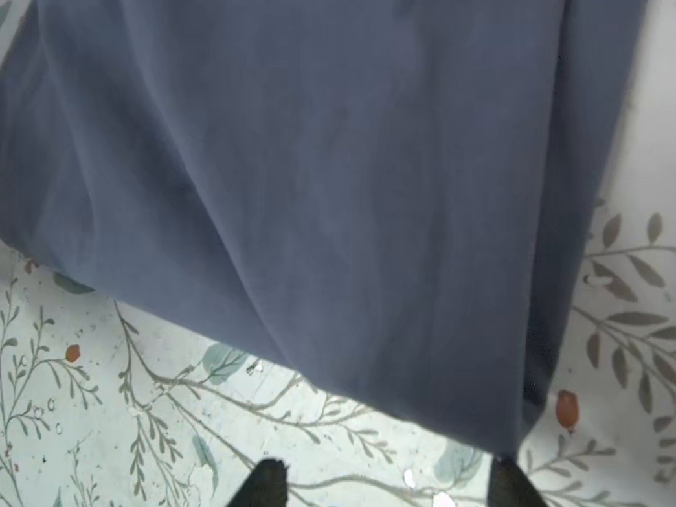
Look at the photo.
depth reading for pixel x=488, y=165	12 cm
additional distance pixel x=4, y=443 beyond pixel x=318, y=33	14 cm
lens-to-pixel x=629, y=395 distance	11 cm
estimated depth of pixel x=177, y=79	14 cm
